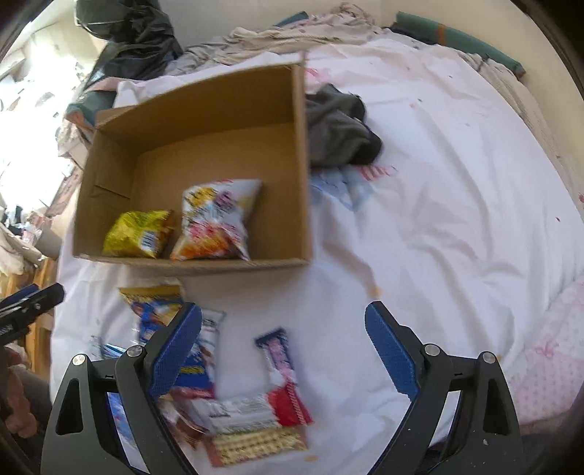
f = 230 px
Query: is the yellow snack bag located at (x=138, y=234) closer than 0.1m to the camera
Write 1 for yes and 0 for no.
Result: 0
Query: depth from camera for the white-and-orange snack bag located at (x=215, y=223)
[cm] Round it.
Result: About 20cm.
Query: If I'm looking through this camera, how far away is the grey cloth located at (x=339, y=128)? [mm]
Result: About 250mm.
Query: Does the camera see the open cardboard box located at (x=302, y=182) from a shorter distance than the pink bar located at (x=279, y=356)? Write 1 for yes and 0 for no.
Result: 1
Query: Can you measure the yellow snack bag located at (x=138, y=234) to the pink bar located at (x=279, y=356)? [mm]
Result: About 198mm.
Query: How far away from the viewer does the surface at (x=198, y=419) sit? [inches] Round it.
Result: About 6in.
